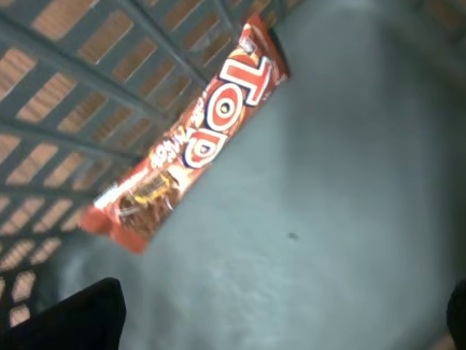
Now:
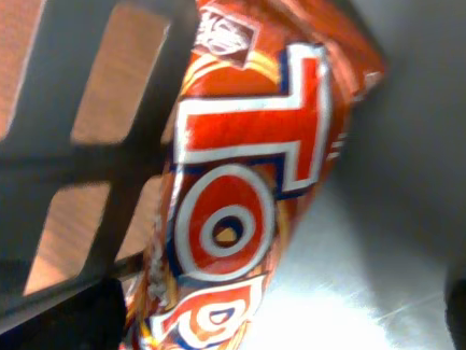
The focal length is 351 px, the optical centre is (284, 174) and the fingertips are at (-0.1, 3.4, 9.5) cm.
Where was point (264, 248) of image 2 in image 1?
[232, 121]
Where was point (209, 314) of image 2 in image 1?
[201, 145]
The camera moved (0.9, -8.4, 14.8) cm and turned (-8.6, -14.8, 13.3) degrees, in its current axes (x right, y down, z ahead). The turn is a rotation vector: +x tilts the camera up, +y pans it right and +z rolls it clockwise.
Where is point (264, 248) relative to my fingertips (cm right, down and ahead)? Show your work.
Same point in image 1: (232, 121)
Lens distortion: small
With the camera's turn undone = (232, 121) rotated by (8.6, 14.8, -13.3) degrees = (305, 70)
Disparity in y = 70 − 248 = -178 px
Pixels from centre = 70 − 174 = -104 px
Depth = (focal length × move down − pixels from centre × move ahead) / disparity = (351 × (-8.4) − (-104) × 14.8) / (-178) = (-2948.4 − (-1539.2)) / (-178) = -1409.2 / (-178) = 7.9 cm
Right of the camera = (x − centre x) × depth / focal length = (264 − 284) × 7.9 / 351 = -0.5 cm
Down from the camera = (y − centre y) × depth / focal length = (248 − 174) × 7.9 / 351 = 1.7 cm
From the fingertips = (right, down, depth) − fingertips = (-0.5, 1.7, 7.9) − (-0.1, 3.4, 9.5) = (-0.4, -1.7, -1.6) cm
If I closed now, would that point be between the fingertips? no
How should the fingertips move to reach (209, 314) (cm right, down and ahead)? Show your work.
Same point in image 1: (201, 145)
Lens distortion: small
With the camera's turn undone = (201, 145) rotated by (8.6, 14.8, -13.3) degrees = (281, 102)
Disparity in y = 102 − 314 = -212 px
Pixels from centre = 102 − 174 = -72 px
Depth = (focal length × move down − pixels from centre × move ahead) / disparity = (351 × (-8.4) − (-72) × 14.8) / (-212) = (-2948.4 − (-1065.6)) / (-212) = -1882.8 / (-212) = 8.9 cm
Right of the camera = (x − centre x) × depth / focal length = (209 − 284) × 8.9 / 351 = -1.9 cm
Down from the camera = (y − centre y) × depth / focal length = (314 − 174) × 8.9 / 351 = 3.5 cm
From the fingertips = (right, down, depth) − fingertips = (-1.9, 3.5, 8.9) − (-0.1, 3.4, 9.5) = (-1.8, 0.1, -0.6) cm
If I closed now, would that point be between the fingertips? yes
